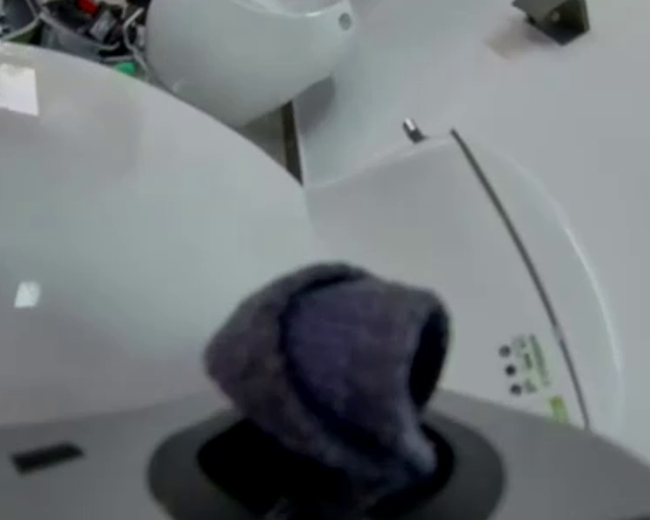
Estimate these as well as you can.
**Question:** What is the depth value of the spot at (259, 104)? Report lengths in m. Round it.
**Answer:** approximately 0.81 meters

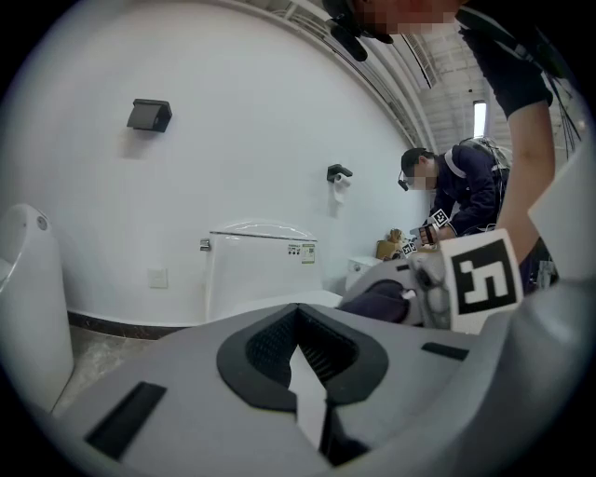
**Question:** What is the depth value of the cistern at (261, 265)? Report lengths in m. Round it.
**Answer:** approximately 0.40 meters

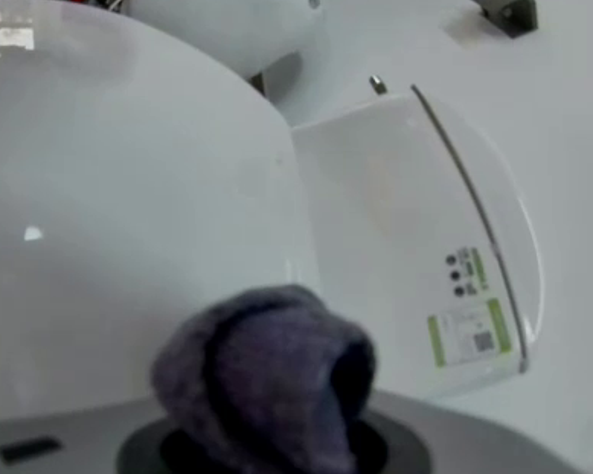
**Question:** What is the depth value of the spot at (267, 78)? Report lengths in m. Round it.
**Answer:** approximately 1.21 meters

